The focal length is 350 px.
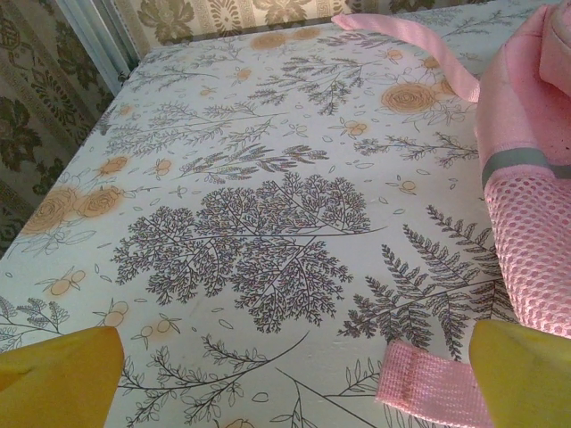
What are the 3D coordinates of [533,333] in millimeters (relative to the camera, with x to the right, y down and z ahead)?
(58, 28, 82)

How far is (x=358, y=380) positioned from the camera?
146 millimetres

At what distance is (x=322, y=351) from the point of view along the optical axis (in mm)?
156

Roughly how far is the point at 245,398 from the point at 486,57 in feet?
1.01

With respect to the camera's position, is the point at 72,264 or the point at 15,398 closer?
the point at 15,398

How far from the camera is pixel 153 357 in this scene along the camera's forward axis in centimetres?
16.7

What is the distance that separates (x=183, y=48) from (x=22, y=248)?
0.28 m

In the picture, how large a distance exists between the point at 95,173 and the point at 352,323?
0.748 feet

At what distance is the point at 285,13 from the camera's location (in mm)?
397

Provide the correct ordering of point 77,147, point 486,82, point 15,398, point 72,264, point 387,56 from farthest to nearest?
point 77,147
point 387,56
point 72,264
point 486,82
point 15,398

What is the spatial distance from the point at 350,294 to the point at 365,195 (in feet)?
0.22

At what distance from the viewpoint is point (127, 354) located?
0.17 meters

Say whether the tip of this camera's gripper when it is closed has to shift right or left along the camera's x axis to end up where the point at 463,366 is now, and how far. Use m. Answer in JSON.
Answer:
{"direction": "right", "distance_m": 0.070}

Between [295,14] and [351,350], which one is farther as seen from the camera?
[295,14]

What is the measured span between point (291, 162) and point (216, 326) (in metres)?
0.12

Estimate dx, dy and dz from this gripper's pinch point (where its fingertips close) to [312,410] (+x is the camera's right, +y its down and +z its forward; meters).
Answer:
(0.008, 0.046, 0.048)

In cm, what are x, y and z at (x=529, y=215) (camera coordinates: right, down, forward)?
(9.3, 0.0, 13.3)

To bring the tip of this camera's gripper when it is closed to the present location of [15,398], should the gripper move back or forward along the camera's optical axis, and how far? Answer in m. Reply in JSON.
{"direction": "back", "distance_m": 0.032}

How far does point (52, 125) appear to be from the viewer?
0.36 meters

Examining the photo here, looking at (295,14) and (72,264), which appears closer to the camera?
(72,264)

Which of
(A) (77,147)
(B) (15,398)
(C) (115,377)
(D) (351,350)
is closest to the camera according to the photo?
(B) (15,398)

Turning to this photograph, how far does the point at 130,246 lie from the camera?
8.50 inches

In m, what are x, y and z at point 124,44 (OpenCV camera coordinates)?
(-0.202, -0.210, 0.423)

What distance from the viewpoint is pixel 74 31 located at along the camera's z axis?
0.39 m

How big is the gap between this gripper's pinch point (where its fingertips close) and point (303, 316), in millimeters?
76

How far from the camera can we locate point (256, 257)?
195 mm

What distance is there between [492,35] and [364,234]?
245mm
